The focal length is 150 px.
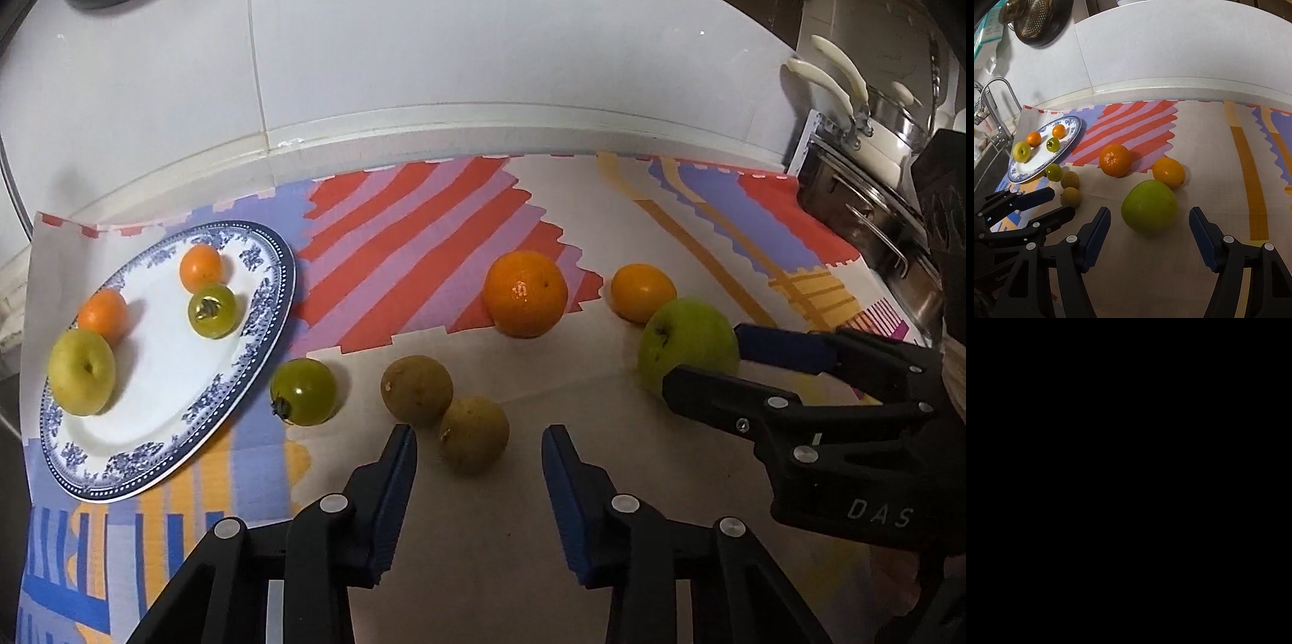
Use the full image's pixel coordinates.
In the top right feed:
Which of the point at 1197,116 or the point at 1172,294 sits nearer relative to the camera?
the point at 1172,294

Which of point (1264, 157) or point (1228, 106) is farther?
point (1228, 106)

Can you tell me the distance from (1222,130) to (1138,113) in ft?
0.562

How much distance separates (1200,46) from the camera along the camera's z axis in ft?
0.685

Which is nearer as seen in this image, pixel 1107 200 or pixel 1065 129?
pixel 1107 200

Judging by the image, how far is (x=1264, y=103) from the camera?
21.5 centimetres

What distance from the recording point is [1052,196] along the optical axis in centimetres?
17.3

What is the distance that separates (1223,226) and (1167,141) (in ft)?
0.481

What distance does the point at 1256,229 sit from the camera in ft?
0.333

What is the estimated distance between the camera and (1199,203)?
5.65 inches

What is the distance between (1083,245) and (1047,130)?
386mm

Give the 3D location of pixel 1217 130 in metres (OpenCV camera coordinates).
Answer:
(0.138, -0.051, 0.220)

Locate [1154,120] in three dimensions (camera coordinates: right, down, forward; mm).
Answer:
(39, -72, 275)

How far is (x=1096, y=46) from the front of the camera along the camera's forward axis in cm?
26.6

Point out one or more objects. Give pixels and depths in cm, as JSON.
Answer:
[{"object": "green apple", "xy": [1149, 207], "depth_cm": 11.0}]

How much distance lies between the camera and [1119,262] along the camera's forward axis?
119 millimetres

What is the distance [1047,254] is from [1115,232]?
92 mm

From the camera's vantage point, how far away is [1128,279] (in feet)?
0.346
